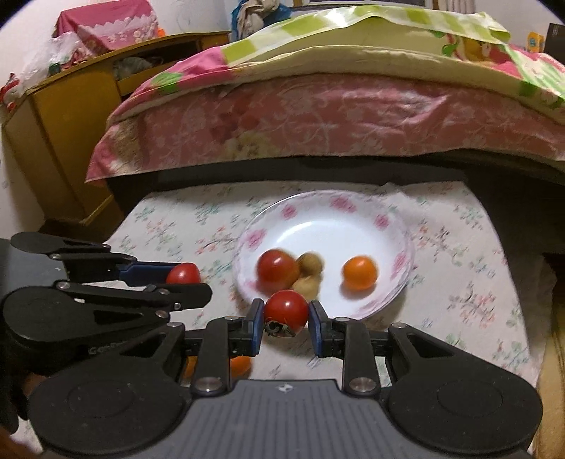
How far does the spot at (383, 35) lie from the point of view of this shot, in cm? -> 29.8 cm.
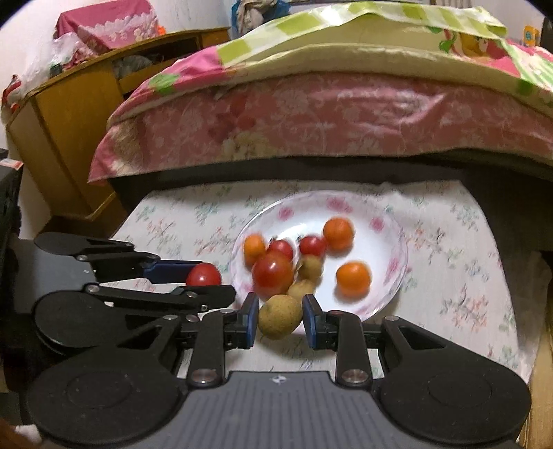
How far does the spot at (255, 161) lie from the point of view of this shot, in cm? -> 38.0 cm.
